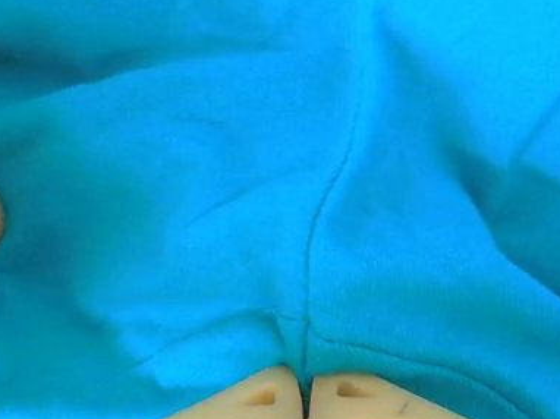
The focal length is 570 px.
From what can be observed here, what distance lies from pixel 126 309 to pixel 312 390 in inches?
1.46

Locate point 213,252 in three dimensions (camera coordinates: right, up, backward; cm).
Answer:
(-1.1, -0.7, -9.9)

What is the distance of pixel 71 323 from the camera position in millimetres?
104

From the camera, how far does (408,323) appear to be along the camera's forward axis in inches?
3.47

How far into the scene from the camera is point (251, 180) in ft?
0.330

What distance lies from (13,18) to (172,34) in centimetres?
3.2

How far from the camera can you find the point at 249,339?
95 millimetres

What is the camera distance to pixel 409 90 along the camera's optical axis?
0.100 m

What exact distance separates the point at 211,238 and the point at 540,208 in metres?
0.058

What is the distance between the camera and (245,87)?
0.105 metres

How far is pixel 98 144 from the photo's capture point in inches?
4.23

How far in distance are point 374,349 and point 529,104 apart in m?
0.052

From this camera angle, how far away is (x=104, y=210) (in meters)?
0.106

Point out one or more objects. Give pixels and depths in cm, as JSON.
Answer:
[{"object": "t-shirt", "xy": [443, 78], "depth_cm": 10.1}]

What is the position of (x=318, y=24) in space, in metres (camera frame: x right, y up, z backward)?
(0.007, 0.035, -0.105)
